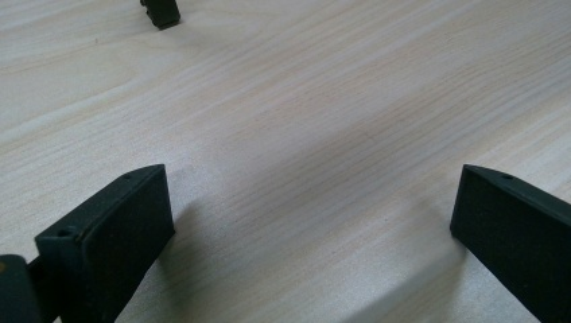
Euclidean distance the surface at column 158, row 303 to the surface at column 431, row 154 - 4.3 inches.
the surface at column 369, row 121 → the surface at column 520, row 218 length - 2.6 inches.
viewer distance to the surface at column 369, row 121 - 4.7 inches.
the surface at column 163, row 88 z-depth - 5.0 inches.
